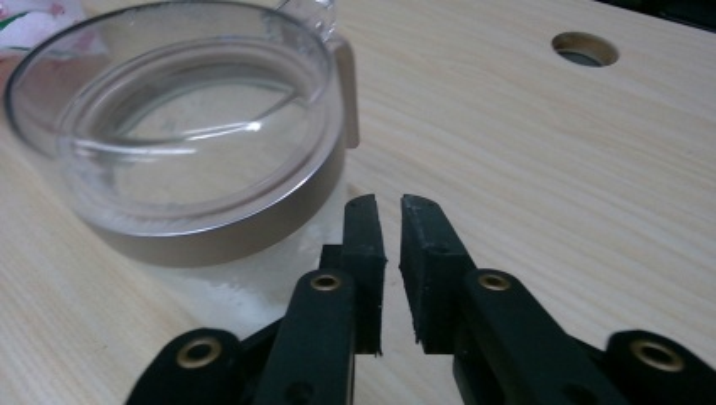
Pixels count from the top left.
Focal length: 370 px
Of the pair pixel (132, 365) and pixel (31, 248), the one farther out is pixel (31, 248).
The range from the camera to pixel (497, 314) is 6.0 cm.
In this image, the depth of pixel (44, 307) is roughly 16.6 cm.
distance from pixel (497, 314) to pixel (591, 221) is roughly 16.4 cm
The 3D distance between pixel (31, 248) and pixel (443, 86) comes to 25.9 cm.
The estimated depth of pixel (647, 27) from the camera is 30.3 cm.
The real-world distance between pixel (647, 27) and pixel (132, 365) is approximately 42.5 cm.
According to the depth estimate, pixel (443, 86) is 25.7 cm from the camera.
